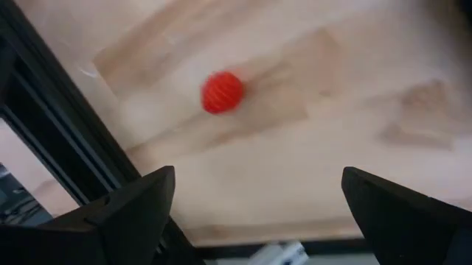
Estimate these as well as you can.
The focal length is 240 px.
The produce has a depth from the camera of 153 millimeters.
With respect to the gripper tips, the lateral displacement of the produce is 20 millimeters to the left.
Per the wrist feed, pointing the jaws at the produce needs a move up.
